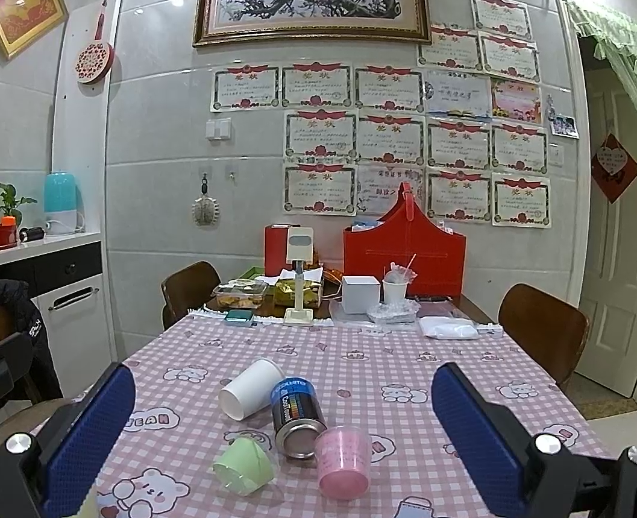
(1) Guess how far the dark can @ (298, 420) is from the lens. Give it in mm. Use a full sentence.
Solution: The photo places the dark can @ (298, 420) at a depth of 412 mm.
(2) Which object has the greater depth, the white paper cup @ (250, 385) or the small green cup @ (244, 464)? Use a full sentence.
Solution: Seen from the camera, of the white paper cup @ (250, 385) and the small green cup @ (244, 464) the further one is the white paper cup.
(3) What is the range offset of point (392, 140) behind the pink cup @ (342, 461), in mm? Use a full sentence.
Solution: Along the depth axis, point (392, 140) lies beyond the pink cup @ (342, 461) by 1005 mm.
